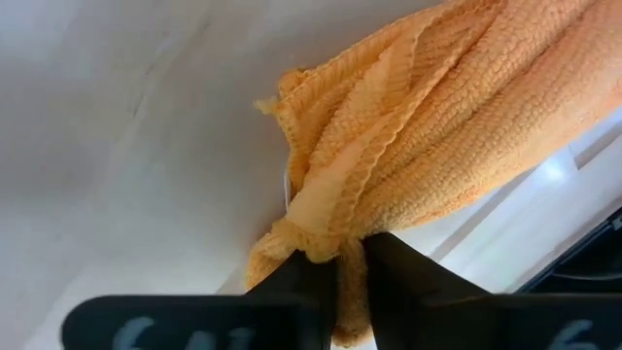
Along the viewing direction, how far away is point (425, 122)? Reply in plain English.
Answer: It's 96 millimeters away.
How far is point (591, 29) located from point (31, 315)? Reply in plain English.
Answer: Approximately 194 millimeters.
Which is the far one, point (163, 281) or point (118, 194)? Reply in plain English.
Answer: That's point (163, 281).
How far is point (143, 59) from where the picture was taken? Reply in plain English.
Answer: The depth is 67 millimeters.
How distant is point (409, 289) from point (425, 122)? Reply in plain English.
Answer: It comes to 55 millimeters.
